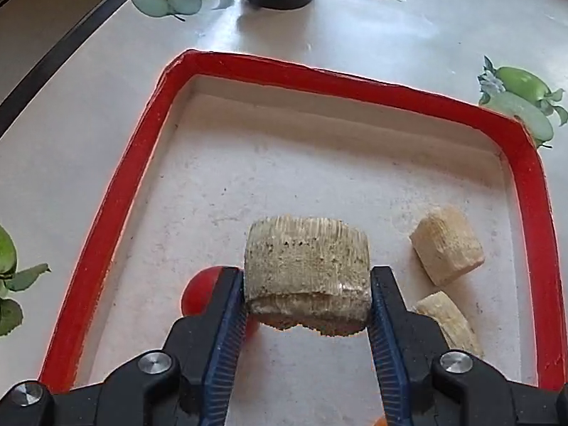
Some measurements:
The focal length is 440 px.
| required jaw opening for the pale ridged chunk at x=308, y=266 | 3 cm |
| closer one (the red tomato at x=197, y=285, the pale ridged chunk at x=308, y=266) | the pale ridged chunk |
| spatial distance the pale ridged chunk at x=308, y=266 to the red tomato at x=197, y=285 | 7 cm |
